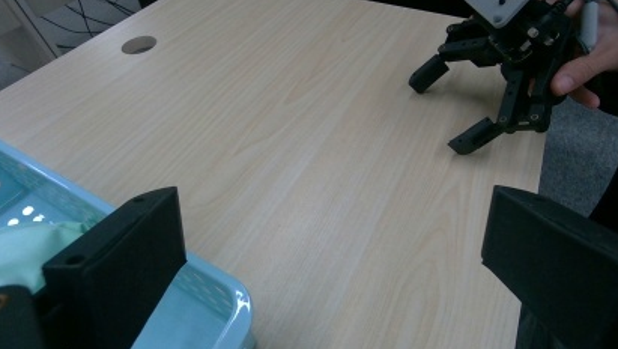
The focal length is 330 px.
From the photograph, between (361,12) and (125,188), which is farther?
(361,12)

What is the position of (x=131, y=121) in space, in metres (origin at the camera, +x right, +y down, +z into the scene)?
(-0.197, -0.059, 0.360)

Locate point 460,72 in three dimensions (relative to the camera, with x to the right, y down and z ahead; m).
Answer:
(0.181, -0.121, 0.388)

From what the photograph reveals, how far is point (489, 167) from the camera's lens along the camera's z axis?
29.8 centimetres

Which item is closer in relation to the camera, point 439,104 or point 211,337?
point 211,337

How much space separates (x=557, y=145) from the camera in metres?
1.21

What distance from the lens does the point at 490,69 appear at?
15.29 inches

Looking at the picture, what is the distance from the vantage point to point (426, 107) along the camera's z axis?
0.35 metres

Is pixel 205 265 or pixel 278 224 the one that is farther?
pixel 278 224

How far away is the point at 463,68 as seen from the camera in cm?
39.3

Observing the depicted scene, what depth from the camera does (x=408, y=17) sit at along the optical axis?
476 mm

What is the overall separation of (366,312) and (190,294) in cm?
12.3

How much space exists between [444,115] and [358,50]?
0.497 ft

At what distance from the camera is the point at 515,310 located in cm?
22.1

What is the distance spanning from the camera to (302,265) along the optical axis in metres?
0.25

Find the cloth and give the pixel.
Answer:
[17,254]

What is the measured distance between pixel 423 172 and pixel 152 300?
0.871ft

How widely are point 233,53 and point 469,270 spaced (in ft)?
1.23
